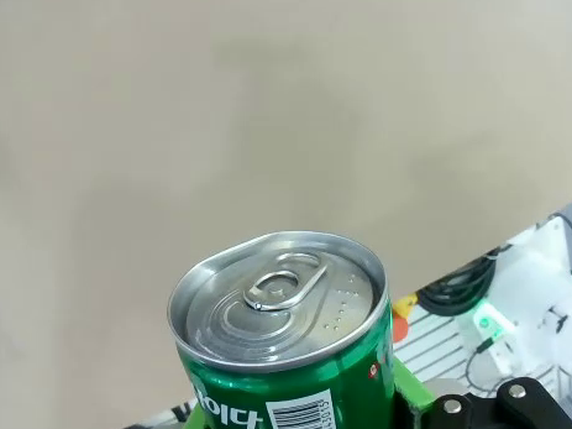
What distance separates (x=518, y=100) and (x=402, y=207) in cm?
18.9

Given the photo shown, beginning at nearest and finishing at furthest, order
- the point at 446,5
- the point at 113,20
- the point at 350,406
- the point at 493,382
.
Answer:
the point at 350,406, the point at 113,20, the point at 446,5, the point at 493,382

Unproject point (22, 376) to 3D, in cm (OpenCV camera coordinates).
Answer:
(-30.4, 18.4, 43.1)

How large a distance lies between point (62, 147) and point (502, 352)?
672mm

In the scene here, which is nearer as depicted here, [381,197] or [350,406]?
[350,406]

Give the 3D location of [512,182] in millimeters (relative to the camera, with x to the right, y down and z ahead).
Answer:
(262, -40, 475)

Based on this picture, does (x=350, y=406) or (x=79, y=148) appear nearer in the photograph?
(x=350, y=406)

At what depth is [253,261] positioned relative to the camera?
0.372ft

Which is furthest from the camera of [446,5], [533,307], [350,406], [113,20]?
[533,307]

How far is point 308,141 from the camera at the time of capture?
427 millimetres

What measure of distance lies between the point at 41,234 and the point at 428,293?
19.89 inches

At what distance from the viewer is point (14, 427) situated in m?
0.44

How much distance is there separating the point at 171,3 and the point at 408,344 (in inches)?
22.41

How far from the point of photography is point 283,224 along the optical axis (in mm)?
440

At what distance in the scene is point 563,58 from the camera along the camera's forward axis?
452 millimetres

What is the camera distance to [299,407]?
88mm

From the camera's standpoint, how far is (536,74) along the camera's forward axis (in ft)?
1.48

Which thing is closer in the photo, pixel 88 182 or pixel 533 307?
pixel 88 182

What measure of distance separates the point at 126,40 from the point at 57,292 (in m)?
0.26

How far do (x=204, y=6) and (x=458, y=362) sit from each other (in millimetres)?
644

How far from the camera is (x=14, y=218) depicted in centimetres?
39.3

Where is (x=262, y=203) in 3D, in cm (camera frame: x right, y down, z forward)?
(-2.3, -1.1, 43.2)

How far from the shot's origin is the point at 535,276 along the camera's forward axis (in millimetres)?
589
